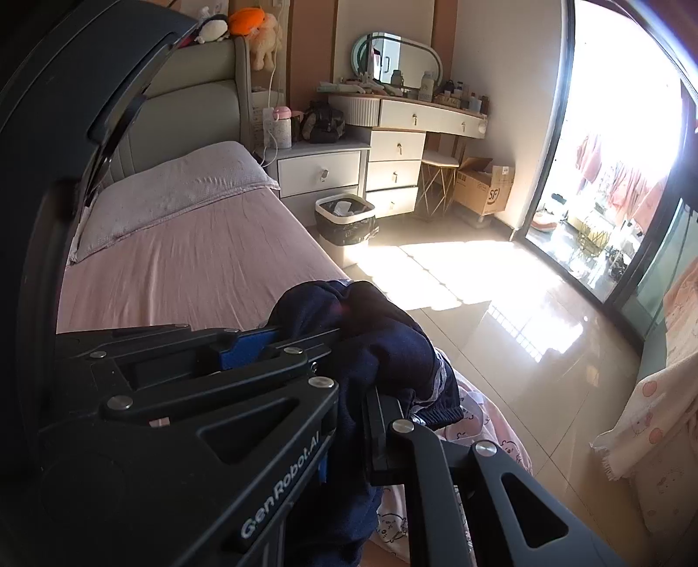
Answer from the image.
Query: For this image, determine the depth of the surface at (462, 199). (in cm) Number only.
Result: 148.8
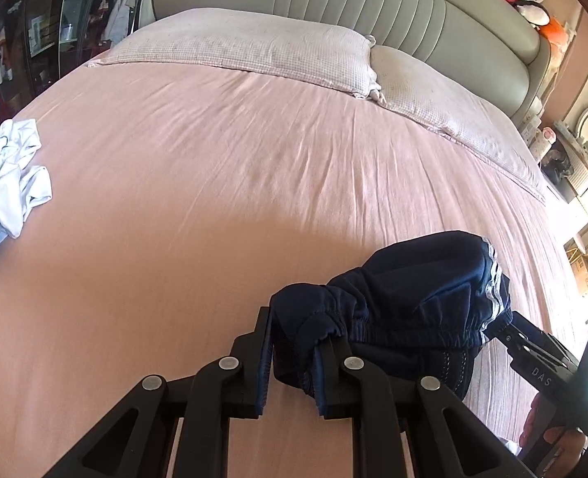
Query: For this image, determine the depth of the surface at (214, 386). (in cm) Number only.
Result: 6.3
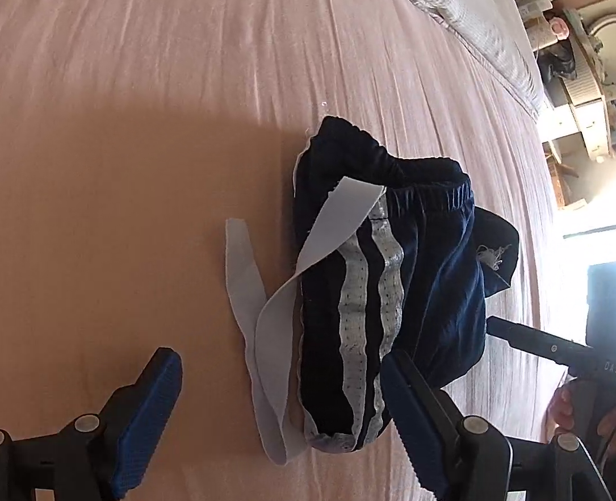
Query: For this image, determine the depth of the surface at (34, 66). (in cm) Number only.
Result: 9.8
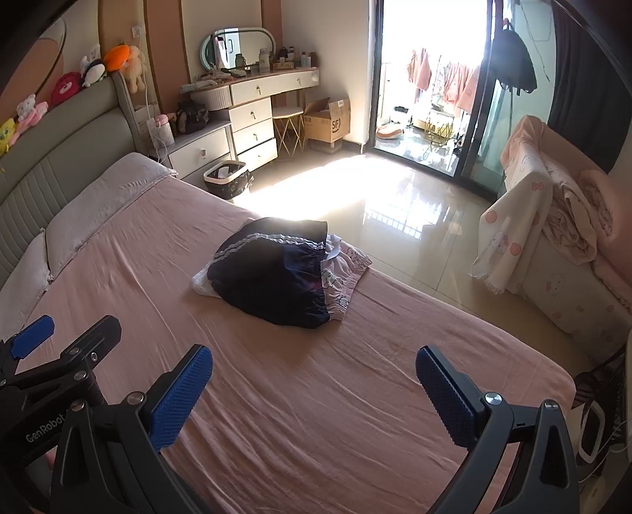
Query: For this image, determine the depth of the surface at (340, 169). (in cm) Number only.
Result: 169.9
